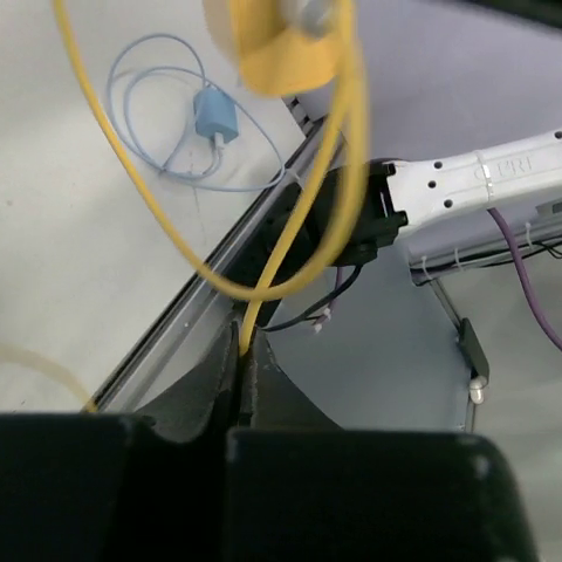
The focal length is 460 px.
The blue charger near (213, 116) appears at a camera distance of 46.5 cm.
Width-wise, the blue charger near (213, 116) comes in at 4.3 cm.
